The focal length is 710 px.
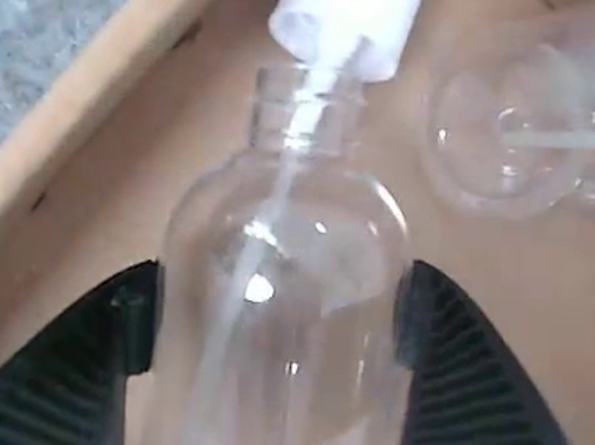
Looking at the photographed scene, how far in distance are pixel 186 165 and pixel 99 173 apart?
1.7 centimetres

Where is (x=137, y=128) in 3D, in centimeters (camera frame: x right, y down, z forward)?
(-3.2, -1.9, 13.9)

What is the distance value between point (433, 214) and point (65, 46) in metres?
0.083

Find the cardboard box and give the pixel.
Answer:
(49, 142)

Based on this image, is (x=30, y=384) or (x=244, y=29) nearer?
(x=30, y=384)

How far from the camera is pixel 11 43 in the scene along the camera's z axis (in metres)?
0.131

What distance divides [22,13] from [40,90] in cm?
1.5

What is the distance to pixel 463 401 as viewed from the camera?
0.101m

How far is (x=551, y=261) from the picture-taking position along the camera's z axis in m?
0.161

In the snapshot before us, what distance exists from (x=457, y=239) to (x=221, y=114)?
0.189 feet

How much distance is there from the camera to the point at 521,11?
0.151 metres

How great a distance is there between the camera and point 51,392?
0.316 ft

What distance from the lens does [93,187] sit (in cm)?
13.8

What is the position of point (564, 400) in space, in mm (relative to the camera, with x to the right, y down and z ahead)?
(60, 40, 168)

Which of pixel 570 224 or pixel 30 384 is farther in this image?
pixel 570 224

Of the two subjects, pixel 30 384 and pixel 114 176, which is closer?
pixel 30 384

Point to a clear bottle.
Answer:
(284,203)

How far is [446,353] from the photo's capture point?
0.111 metres

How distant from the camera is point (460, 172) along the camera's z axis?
0.153m
